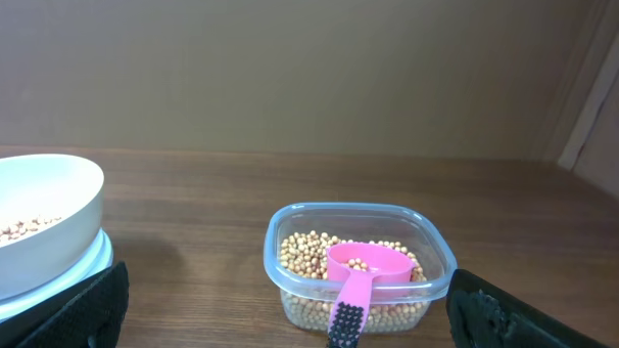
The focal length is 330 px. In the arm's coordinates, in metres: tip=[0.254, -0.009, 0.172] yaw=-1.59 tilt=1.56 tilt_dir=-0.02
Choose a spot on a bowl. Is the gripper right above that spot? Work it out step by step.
Bowl: at (20, 187)
Where the gripper would land: below the picture
Gap right in the picture ≈ -0.280 m
Gap up in the picture ≈ 0.230 m
Picture right, in the arm's axes = (cos(yaw), sin(yaw)) = (cos(-1.59), sin(-1.59)) = (-0.019, -1.000)
Picture up, in the arm's axes = (-sin(yaw), cos(yaw)) = (1.000, -0.019)
Move = gap right × picture right + gap up × picture up = -0.280 × (-0.019, -1.000) + 0.230 × (1.000, -0.019) = (0.235, 0.276) m
Goal = tip + move = (0.254, -0.009) + (0.235, 0.276) = (0.489, 0.267) m
Length of the move = √(0.235² + 0.276²) = 0.362 m
Lined up (within 0.02 m)? 0.362 ≥ 0.02, so no
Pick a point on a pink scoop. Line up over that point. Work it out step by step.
Pink scoop: at (377, 254)
Where the gripper would land: below the picture
Gap right in the picture ≈ 0.092 m
Gap up in the picture ≈ 0.183 m
Picture right, in the arm's axes = (cos(yaw), sin(yaw)) = (cos(-1.59), sin(-1.59)) = (-0.019, -1.000)
Picture up, in the arm's axes = (-sin(yaw), cos(yaw)) = (1.000, -0.019)
Move = gap right × picture right + gap up × picture up = 0.092 × (-0.019, -1.000) + 0.183 × (1.000, -0.019) = (0.181, -0.095) m
Goal = tip + move = (0.254, -0.009) + (0.181, -0.095) = (0.435, -0.104) m
Length of the move = √(0.181² + (-0.095)²) = 0.204 m
Already lined up (within 0.02 m)? 0.204 ≥ 0.02, so no
